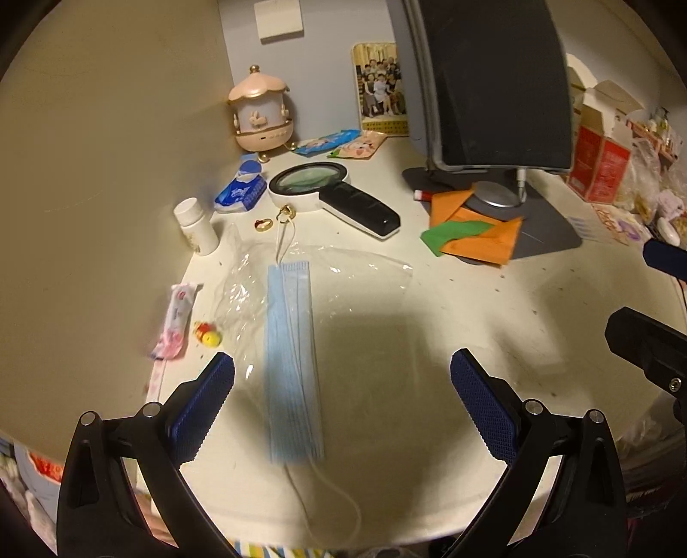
Is the spot at pixel (x=551, y=306) more remote from the camera than the spot at pixel (x=530, y=380)? Return a boolean.
=> true
hey which is further back, the spot at pixel (x=200, y=271) or the spot at pixel (x=451, y=400)
=> The more distant is the spot at pixel (x=200, y=271).
Distance of the spot at pixel (x=333, y=408) from the lens?
=> 0.156 m from the camera.
What is the depth value of the spot at pixel (x=293, y=338)?
=> The spot at pixel (x=293, y=338) sits about 0.191 m away.
How far into the scene is the spot at pixel (x=450, y=114), counting from the camera?
=> Somewhere near 0.189 m.
Work out how far the spot at pixel (x=551, y=306) is from the spot at pixel (x=200, y=271).
=> It comes to 0.353 m.
